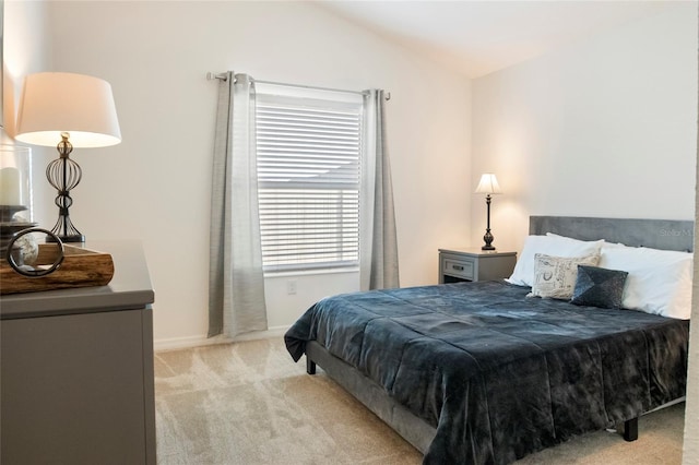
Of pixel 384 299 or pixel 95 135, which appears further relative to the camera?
pixel 384 299

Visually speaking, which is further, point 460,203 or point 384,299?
point 460,203

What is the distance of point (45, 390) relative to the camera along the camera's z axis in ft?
2.70

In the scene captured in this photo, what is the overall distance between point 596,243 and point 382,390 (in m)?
1.99

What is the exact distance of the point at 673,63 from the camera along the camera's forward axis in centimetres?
315

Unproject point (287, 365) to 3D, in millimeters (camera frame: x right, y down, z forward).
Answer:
(-452, 972, 3457)

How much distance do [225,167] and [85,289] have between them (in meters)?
3.02

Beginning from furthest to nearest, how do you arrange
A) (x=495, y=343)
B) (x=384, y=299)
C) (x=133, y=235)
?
(x=133, y=235), (x=384, y=299), (x=495, y=343)

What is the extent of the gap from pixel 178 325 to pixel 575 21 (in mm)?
3863

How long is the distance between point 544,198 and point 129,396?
393cm

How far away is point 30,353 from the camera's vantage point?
31.9 inches

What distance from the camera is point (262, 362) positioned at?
11.5 feet

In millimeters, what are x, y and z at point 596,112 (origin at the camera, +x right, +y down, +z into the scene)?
(1920, -928, 3664)

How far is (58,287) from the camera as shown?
0.89 meters

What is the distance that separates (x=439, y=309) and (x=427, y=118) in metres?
2.51

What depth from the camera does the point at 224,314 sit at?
3854 mm

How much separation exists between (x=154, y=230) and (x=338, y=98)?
1.97m

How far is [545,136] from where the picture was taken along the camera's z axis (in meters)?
4.10

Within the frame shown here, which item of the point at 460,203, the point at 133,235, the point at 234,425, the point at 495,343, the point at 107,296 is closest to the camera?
the point at 107,296

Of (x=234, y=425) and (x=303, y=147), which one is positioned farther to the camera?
(x=303, y=147)

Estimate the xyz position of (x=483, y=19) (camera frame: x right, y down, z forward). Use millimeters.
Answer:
(1051, -1677, 3709)

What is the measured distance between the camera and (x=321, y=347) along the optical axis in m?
3.04

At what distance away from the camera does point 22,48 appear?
2.29 meters
